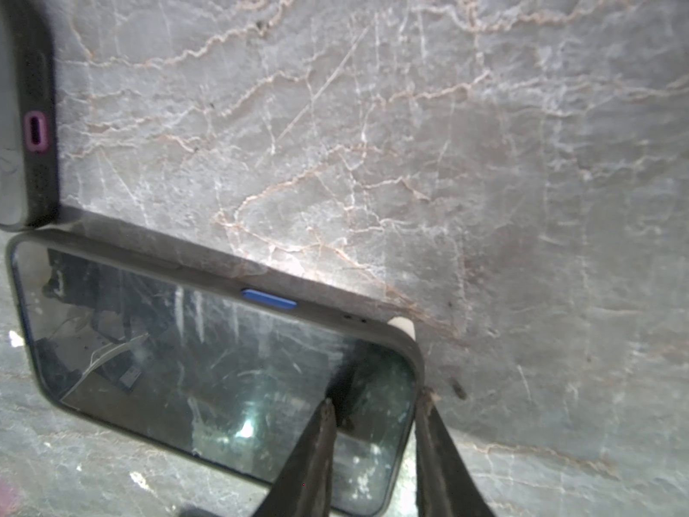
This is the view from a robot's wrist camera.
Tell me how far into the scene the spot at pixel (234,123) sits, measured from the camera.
8.9 cm

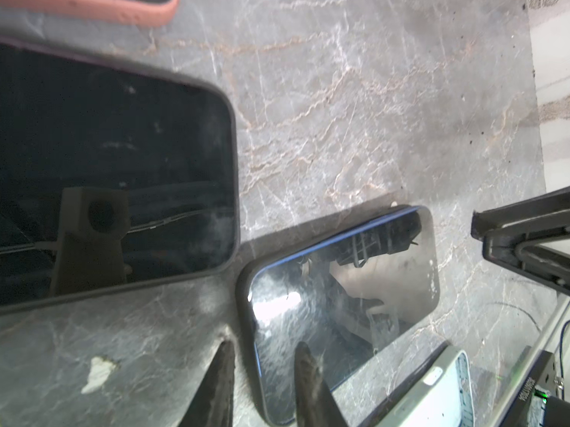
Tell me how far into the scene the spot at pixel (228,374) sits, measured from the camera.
8.4 cm

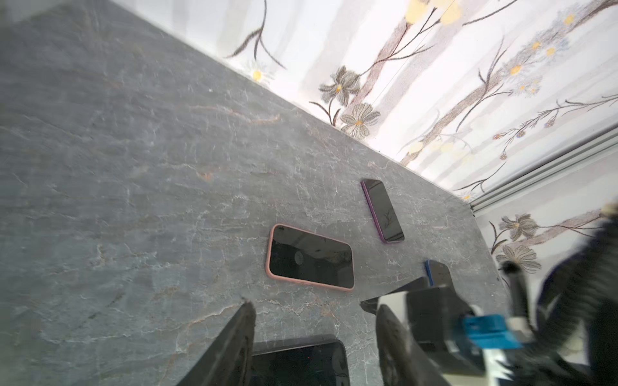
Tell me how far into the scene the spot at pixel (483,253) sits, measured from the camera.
65.8 cm

